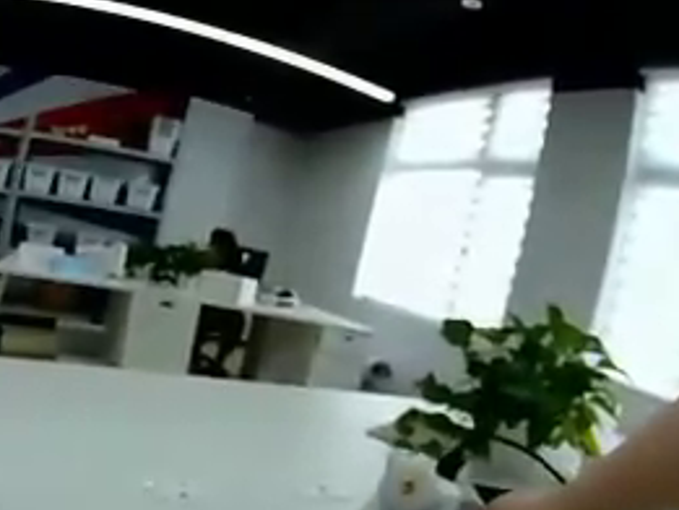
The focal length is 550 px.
Do you think pixel <201, 230> or pixel <378, 22> is closer to the camera? Format: JSON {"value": "pixel <378, 22>"}
Tell me the distance from the camera to pixel <256, 329>. Give it in metres. Format: JSON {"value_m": 4.25}
What is the true 3D distance from pixel <107, 404> to pixel <188, 500>? Give it in metres. Format: JSON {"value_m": 0.37}
Please report the distance between the lens and pixel <394, 115>. Give it in metres. Format: JSON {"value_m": 4.98}
